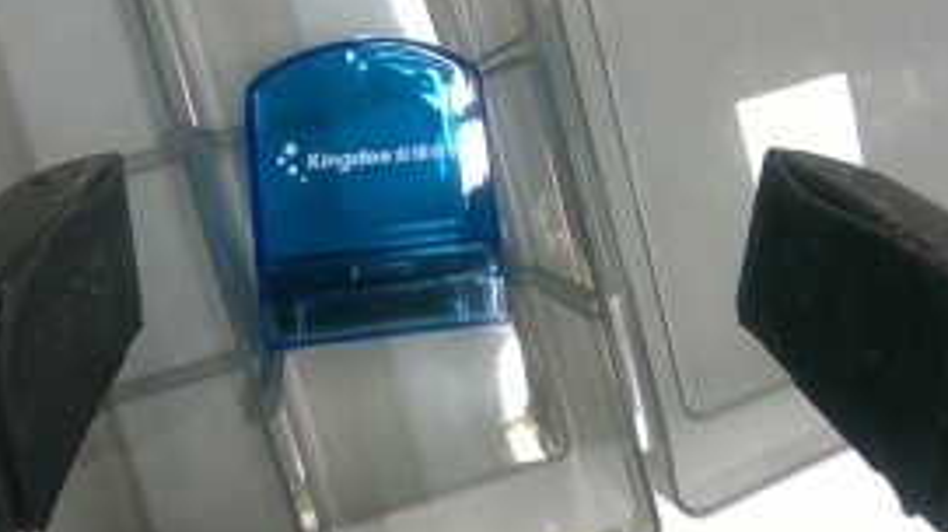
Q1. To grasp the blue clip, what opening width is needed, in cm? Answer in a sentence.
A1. I'd estimate 5 centimeters.

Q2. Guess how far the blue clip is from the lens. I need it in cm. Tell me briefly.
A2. Approximately 15 centimeters.

